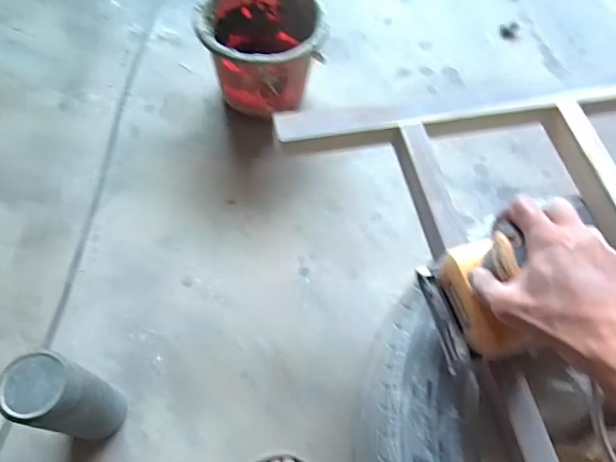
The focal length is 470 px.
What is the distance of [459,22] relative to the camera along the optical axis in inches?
42.75

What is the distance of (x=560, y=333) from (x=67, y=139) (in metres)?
0.844

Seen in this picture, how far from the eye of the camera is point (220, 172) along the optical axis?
832 mm

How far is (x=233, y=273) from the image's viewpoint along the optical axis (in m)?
0.746

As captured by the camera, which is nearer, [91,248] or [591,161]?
[591,161]

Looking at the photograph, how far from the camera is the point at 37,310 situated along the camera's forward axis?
0.694 meters

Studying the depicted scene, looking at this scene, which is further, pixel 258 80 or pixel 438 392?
pixel 258 80

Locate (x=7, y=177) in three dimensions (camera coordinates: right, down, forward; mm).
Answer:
(-521, -93, 806)

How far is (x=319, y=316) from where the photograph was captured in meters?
0.724

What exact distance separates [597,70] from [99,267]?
1120 mm

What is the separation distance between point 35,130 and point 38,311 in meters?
0.357

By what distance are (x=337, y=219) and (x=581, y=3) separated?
92.4 cm

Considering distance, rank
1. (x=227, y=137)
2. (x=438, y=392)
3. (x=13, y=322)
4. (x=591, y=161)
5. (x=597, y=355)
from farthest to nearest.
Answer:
(x=227, y=137), (x=13, y=322), (x=591, y=161), (x=438, y=392), (x=597, y=355)

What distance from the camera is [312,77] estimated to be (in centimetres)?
94.7

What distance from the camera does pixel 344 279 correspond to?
0.754m

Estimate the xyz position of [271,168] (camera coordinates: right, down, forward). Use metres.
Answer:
(-0.066, -0.113, 0.841)

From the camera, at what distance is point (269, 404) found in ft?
2.191

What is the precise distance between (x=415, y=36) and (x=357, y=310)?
2.217 feet

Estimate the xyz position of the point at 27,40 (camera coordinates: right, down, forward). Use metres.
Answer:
(-0.598, -0.407, 0.986)

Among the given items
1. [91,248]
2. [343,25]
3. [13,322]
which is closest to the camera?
[13,322]

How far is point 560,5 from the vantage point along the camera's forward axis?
1.164 m

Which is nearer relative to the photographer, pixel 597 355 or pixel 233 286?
pixel 597 355

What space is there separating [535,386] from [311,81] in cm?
66.4
